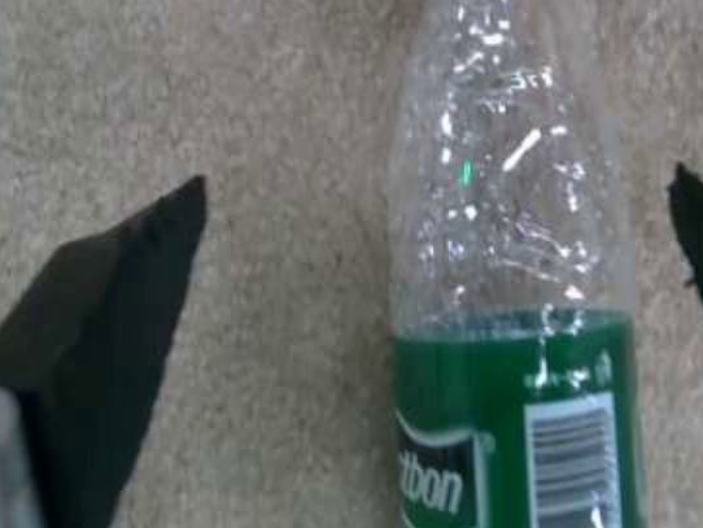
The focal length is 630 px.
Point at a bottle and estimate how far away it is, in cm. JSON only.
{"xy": [523, 493], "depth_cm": 12.9}
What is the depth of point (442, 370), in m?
0.139
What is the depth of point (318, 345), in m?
0.170
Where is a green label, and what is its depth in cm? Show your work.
Location: (518, 422)
Opposite edges: (399, 478), (637, 463)
Size in the image = sqrt((637 - 399)^2 + (478 - 463)^2) = 238 px
True size ≈ 5.3 cm
Distance = focal length * true size / size in the image = 630 * 5.3 / 238 = 14.0 cm
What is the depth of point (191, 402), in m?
0.160
